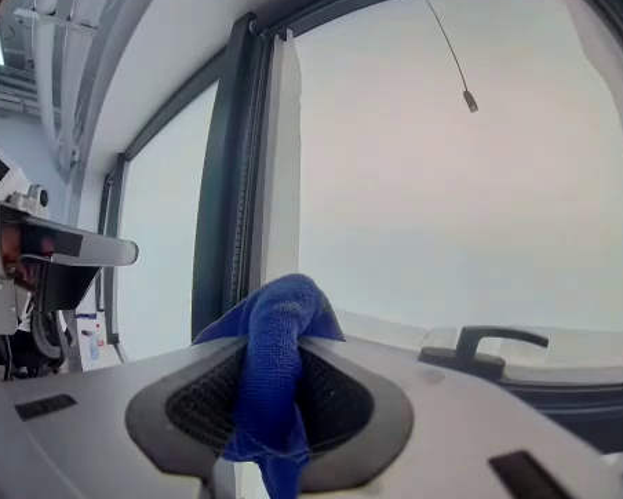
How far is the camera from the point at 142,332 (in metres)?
0.887

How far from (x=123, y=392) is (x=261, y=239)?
408 mm

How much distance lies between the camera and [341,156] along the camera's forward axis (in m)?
0.377

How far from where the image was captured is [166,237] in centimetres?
72.8

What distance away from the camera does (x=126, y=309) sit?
1.113m

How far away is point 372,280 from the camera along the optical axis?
0.344 metres

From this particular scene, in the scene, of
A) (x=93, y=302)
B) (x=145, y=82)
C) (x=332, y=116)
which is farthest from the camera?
(x=93, y=302)

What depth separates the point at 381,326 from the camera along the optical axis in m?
0.333

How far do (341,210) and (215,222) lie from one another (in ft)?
0.818

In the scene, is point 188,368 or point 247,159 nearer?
point 188,368

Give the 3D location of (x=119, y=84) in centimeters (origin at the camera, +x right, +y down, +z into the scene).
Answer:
(-81.1, -73.6, 51.4)

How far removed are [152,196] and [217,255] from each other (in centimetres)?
83.6

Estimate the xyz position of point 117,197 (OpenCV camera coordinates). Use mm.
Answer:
(-1653, -444, 1292)

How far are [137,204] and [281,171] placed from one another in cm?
120.1

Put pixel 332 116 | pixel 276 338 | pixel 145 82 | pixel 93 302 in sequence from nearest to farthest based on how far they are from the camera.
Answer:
pixel 276 338 < pixel 332 116 < pixel 145 82 < pixel 93 302

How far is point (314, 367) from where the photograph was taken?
8.2 centimetres

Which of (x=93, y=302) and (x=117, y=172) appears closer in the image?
(x=117, y=172)

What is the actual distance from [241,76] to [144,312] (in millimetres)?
1168

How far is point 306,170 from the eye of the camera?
16.31 inches

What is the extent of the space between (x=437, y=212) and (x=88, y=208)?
122.08 inches

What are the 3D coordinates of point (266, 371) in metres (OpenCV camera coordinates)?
(-0.018, 0.053, 0.081)

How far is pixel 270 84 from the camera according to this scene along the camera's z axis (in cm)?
43.2

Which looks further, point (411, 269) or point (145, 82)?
point (145, 82)
